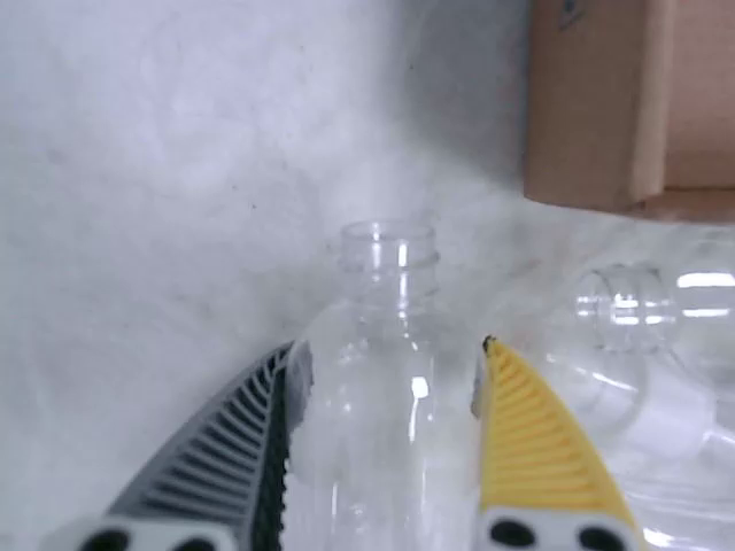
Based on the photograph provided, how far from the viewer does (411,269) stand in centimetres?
13.0

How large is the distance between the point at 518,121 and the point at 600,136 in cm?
4.1

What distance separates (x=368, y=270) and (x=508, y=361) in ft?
0.13

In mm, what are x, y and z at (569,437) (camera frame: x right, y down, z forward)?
(38, 31, 99)

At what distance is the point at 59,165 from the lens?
0.12 m

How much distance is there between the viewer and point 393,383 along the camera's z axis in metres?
0.14

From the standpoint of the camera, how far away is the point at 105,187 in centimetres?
12.3

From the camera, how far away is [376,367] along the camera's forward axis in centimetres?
13.6

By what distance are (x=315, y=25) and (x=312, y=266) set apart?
0.06 metres

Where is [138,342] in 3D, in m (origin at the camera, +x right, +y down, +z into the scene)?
(-0.058, 0.017, 0.130)

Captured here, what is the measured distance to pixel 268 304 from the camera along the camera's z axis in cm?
13.0

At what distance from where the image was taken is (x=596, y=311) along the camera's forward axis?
0.429 feet

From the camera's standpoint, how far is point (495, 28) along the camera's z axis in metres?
0.12

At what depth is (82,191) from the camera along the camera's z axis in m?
0.12

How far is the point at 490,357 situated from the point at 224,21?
100 mm

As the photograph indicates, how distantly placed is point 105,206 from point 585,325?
0.12 m

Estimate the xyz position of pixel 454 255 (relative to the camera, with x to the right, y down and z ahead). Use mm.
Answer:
(21, -5, 130)

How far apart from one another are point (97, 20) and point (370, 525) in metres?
0.14
